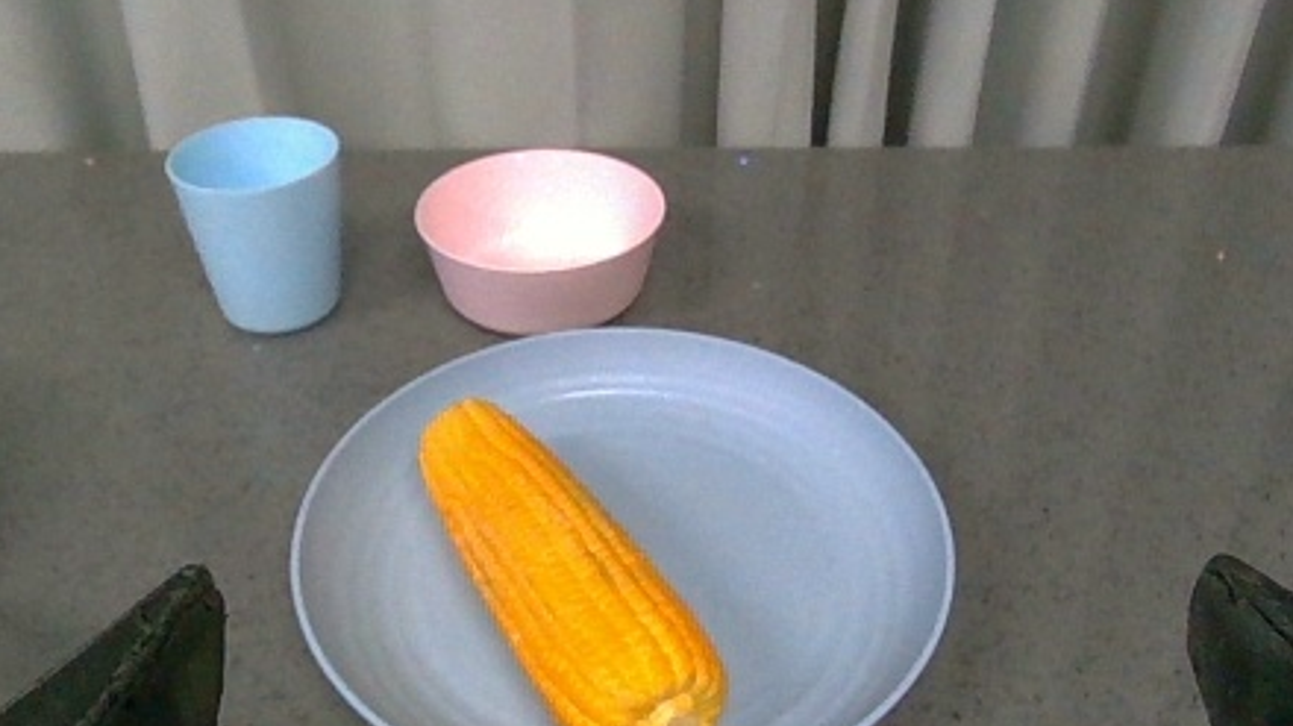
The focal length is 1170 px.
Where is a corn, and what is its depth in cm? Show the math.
Location: (609, 642)
Endpoints: (501, 622), (630, 541)
Size in the image = √((630 − 501)² + (622 − 541)²) = 152 px
Actual size ≈ 4.7 cm
Distance = focal length × actual size / size in the image = 1170 × 4.7 / 152 = 36.2 cm
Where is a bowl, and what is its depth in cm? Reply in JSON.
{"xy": [542, 236], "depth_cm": 61.4}
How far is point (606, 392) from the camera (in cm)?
49.4
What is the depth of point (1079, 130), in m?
0.744
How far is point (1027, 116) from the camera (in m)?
0.730
